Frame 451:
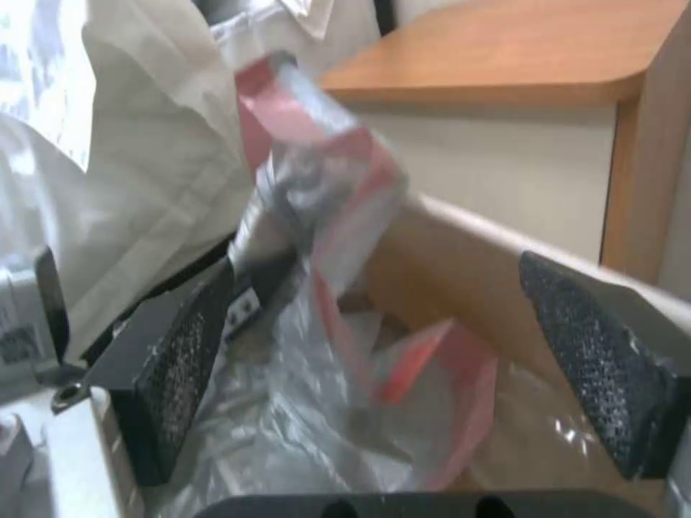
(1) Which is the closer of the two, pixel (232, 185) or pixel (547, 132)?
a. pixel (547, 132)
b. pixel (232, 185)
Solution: a
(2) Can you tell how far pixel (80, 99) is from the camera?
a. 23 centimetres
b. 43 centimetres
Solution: a
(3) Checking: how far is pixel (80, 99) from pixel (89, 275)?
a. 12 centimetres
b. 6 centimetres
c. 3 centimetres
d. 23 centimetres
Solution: a
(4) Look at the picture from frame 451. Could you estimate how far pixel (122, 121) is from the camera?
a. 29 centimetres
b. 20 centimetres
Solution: a
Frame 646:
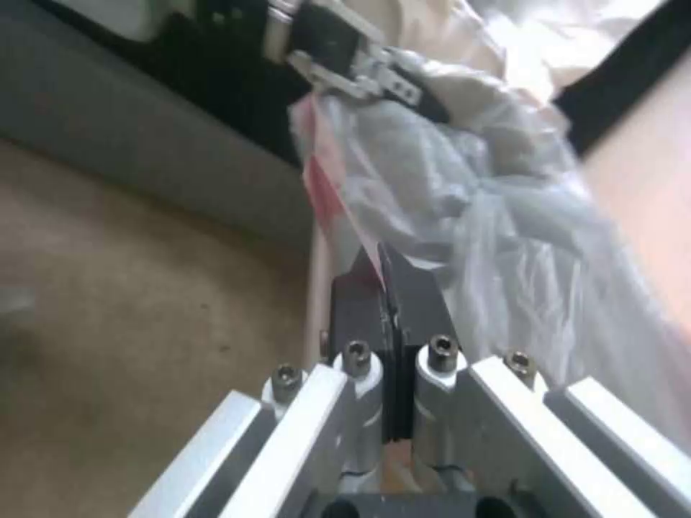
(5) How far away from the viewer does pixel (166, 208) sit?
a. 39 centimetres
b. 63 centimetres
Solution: b
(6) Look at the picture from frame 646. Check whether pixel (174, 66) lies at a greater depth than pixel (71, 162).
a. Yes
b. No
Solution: b
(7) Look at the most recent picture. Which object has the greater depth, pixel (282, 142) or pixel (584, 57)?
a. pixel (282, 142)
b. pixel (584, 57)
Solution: b
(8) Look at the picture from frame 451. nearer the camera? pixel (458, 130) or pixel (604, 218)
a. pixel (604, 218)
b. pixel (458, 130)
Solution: a
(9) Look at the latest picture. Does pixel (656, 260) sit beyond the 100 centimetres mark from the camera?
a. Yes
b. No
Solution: b
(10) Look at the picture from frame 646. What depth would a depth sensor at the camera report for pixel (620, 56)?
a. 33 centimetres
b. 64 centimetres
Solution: b
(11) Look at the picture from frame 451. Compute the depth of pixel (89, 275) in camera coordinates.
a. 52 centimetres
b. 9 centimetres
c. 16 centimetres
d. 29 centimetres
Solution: d
